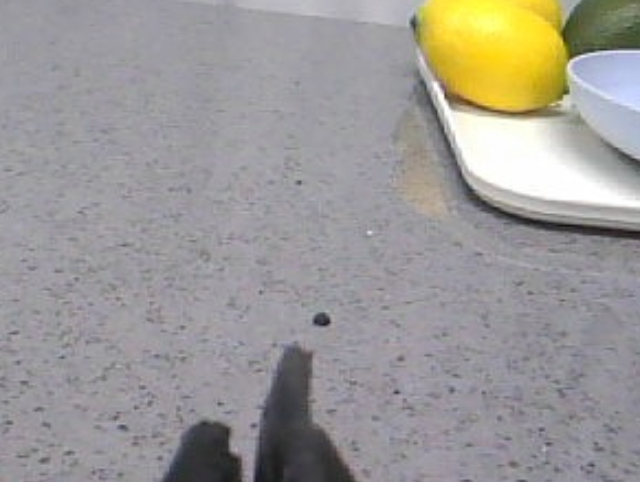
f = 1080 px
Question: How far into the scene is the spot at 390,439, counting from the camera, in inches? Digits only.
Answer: 11.1

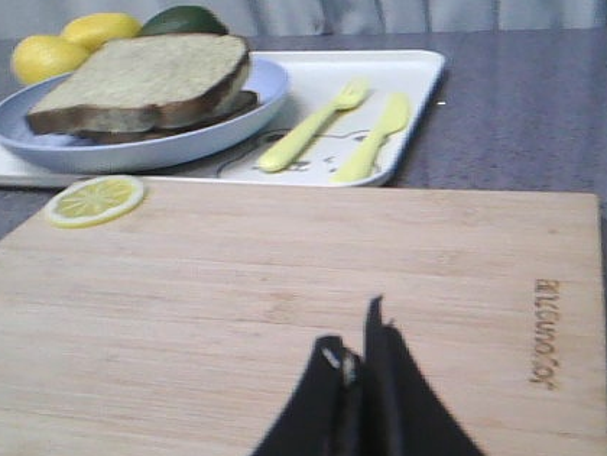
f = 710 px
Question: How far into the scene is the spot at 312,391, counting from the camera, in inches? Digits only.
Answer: 3.7

